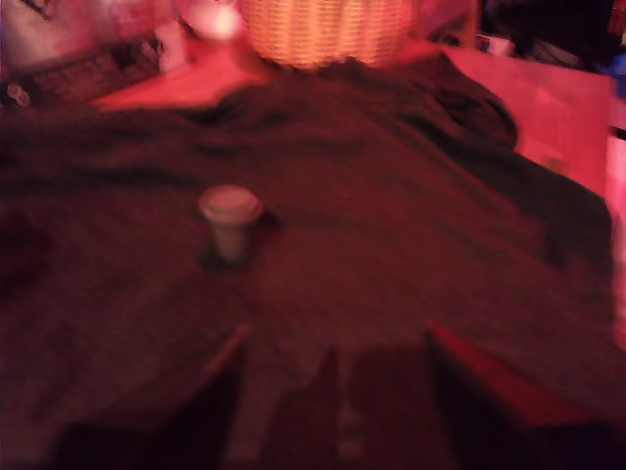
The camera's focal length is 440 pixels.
- the surface at (315, 322) depth: 10.1 in
- farther one between the surface at (593, 91) and the surface at (189, 306): the surface at (593, 91)
- lens-to-surface at (599, 189) distance: 15.3 in
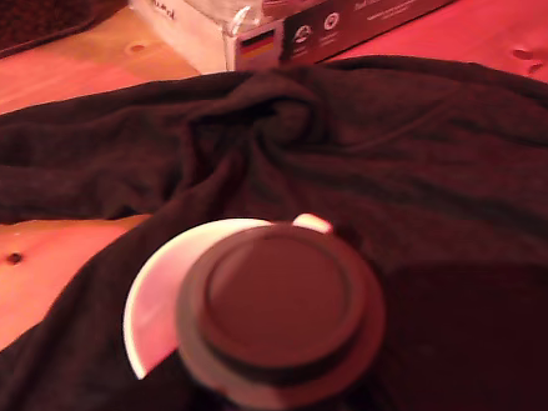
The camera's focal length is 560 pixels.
- the surface at (140, 3) depth: 16.6 in
- farther one between the surface at (450, 183) and the surface at (134, 349): the surface at (450, 183)
- lens-to-surface at (499, 166) distance: 13.0 in
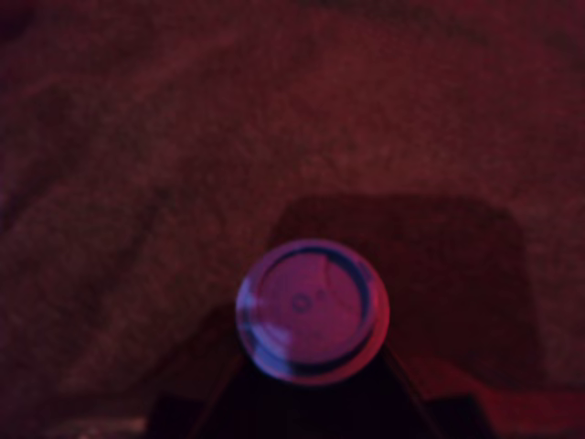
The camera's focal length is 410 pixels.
- the surface at (301, 89) depth: 7.5 in
- farther one between the surface at (258, 43) and the surface at (163, 147): the surface at (258, 43)
- lens-to-surface at (310, 233) distance: 6.0 in
